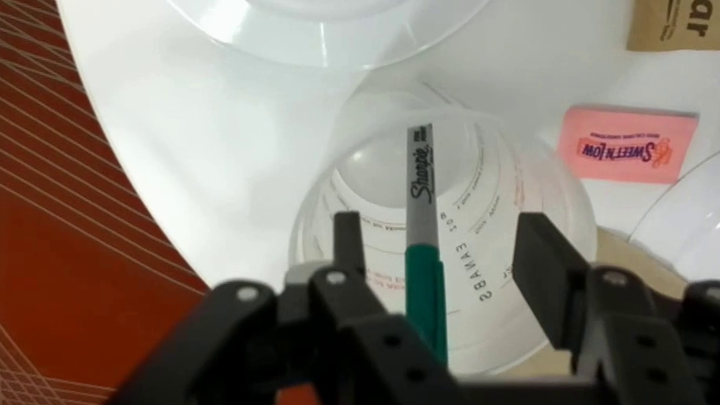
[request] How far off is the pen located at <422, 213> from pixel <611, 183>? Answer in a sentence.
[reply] In the real scene, pixel <611, 183> and the pen located at <422, 213> are separated by 12.8 centimetres, point to point.
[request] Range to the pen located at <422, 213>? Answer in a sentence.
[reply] The scene depth at the pen located at <422, 213> is 21.3 centimetres.
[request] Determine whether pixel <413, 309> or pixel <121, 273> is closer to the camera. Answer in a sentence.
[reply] In the depth comparison of pixel <413, 309> and pixel <121, 273>, the closer one is pixel <413, 309>.
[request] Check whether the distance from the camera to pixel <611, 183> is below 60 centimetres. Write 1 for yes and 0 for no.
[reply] 1
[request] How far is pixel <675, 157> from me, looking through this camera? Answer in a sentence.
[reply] From the look of it, pixel <675, 157> is 28.8 centimetres from the camera.
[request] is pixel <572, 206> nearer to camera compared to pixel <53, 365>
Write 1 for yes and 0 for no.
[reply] 1
